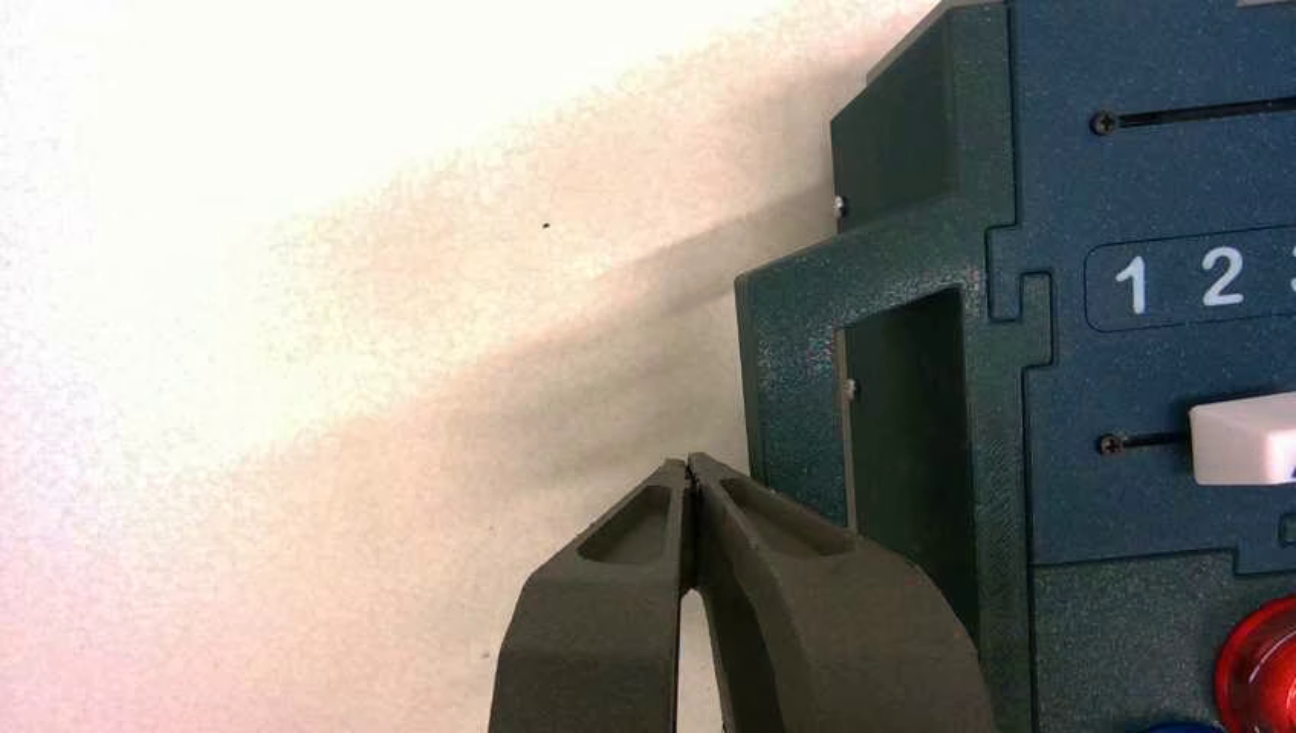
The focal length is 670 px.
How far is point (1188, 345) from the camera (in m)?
0.12
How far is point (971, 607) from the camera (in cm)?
13.0
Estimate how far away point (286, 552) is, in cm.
19.5
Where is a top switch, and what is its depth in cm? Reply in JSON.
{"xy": [1244, 428], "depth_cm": 11.3}
